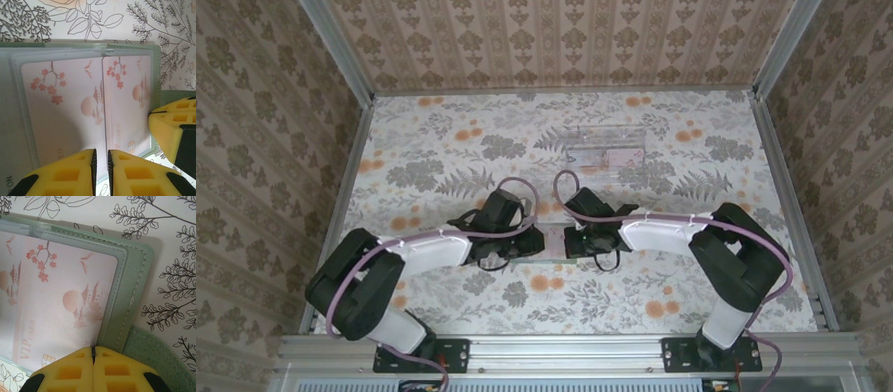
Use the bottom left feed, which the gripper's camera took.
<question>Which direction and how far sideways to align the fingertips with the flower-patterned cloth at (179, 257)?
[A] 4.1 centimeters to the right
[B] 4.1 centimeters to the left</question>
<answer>A</answer>
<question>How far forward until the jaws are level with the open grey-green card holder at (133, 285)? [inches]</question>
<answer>0.3 inches</answer>
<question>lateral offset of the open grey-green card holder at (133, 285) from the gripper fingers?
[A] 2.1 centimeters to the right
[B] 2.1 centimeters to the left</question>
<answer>A</answer>
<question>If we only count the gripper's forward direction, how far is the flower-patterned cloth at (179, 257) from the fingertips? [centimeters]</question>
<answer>0.6 centimeters</answer>
